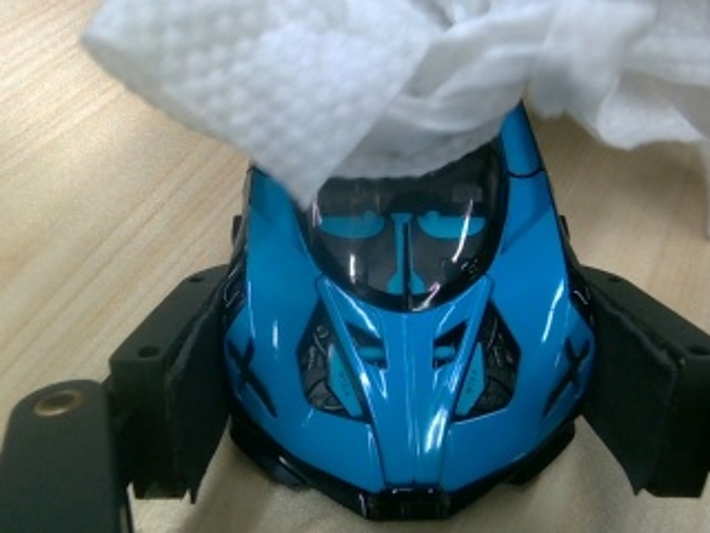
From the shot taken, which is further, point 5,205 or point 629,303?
point 5,205

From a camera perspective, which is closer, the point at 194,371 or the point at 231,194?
the point at 194,371

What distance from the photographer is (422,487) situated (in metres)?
0.08

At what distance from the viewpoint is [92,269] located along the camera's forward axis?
0.12 meters

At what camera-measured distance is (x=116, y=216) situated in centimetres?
12.4

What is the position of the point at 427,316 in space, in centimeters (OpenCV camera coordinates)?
(1.3, 0.9, 8.6)

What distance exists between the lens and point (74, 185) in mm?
129

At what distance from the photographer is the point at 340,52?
0.228 ft

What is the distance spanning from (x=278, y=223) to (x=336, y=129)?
26 mm

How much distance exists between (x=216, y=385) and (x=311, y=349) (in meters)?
0.02

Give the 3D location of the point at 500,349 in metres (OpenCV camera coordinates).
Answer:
(0.025, 0.015, 0.085)

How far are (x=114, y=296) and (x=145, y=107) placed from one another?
6.4 cm

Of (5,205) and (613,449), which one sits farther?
(5,205)

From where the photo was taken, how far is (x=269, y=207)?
3.52 inches

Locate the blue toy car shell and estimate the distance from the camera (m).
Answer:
(404, 367), 0.082 m

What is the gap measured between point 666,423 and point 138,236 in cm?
11.6

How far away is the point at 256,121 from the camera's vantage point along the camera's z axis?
7.0 cm

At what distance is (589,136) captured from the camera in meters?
0.14
